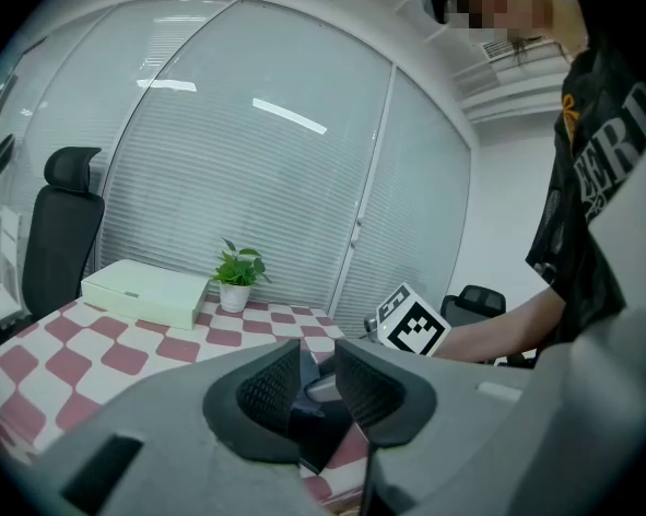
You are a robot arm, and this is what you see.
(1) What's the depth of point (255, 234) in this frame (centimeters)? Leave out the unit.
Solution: 60.3
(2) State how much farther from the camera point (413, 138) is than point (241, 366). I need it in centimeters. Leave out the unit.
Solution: 77.6
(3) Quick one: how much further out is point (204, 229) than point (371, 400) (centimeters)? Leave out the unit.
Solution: 46.2
